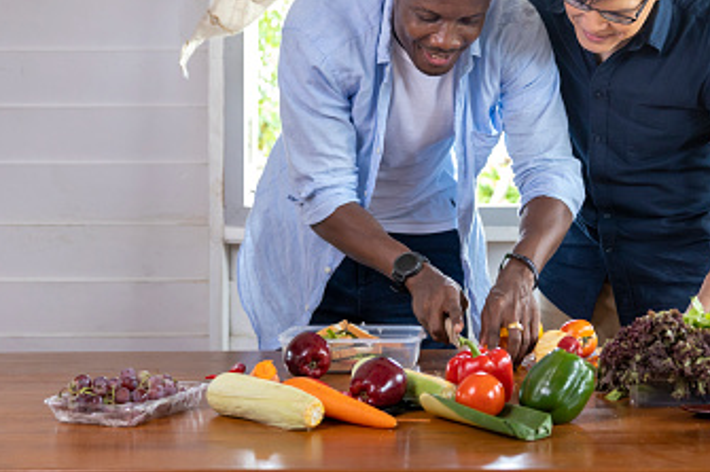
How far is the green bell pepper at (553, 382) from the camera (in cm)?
201.2
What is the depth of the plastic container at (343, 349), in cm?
235.4
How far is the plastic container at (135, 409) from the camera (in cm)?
200.8
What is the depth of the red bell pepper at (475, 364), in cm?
213.9
